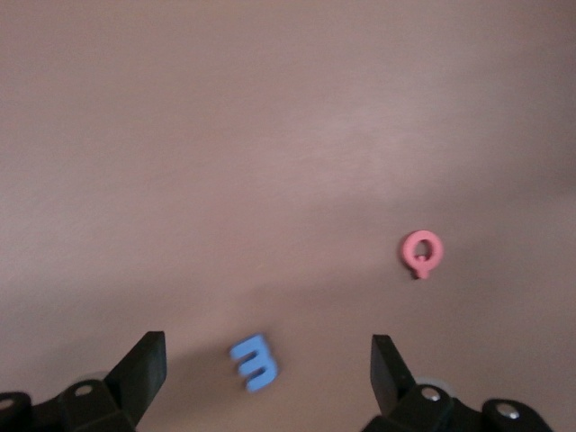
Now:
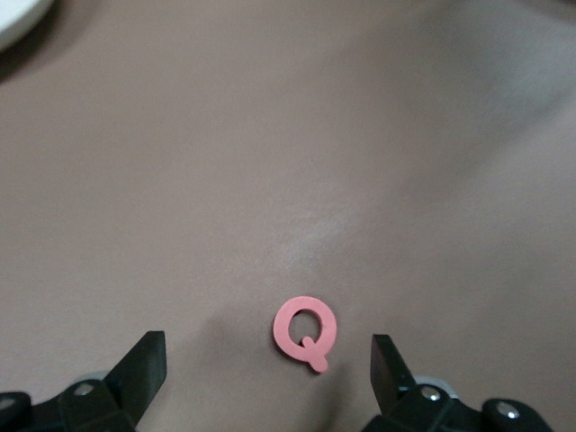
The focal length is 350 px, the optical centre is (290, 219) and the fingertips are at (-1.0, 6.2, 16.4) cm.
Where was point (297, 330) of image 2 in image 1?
[416, 251]
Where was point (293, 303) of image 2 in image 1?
[417, 234]
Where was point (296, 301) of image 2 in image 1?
[419, 233]
